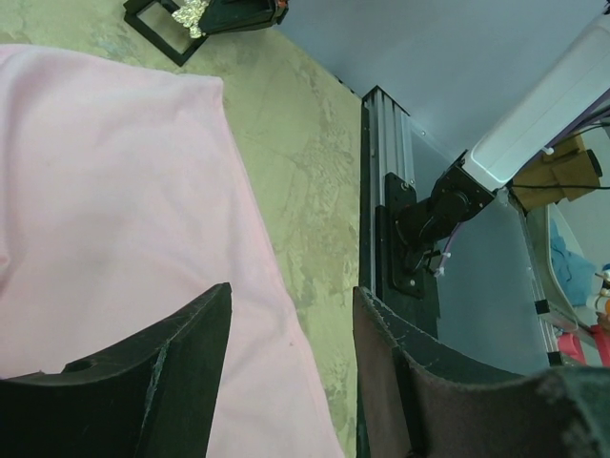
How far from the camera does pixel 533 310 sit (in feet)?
2.630

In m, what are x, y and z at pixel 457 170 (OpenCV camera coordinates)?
(0.179, -0.075, 0.452)

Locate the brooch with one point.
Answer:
(193,12)

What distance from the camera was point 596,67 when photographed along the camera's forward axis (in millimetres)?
344

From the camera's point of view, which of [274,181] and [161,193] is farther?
[274,181]

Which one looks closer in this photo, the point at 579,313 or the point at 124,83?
the point at 124,83

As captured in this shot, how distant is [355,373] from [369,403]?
1.060ft

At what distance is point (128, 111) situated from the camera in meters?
0.336

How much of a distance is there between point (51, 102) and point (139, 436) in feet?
1.043

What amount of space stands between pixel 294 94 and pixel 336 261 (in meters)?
0.246

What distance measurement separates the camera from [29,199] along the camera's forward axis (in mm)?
259

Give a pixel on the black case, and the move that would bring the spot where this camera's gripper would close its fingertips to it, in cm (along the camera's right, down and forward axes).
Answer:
(157, 21), offset (-15.9, -25.4, 25.3)

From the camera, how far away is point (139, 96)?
349 millimetres

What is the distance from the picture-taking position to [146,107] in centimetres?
35.0

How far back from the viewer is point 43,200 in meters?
0.265

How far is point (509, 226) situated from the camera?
0.891 m

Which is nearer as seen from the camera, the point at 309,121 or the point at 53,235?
the point at 53,235

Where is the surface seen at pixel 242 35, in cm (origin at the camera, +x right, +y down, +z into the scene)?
(-9.2, -26.2, 49.3)

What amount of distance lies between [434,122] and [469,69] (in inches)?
5.03
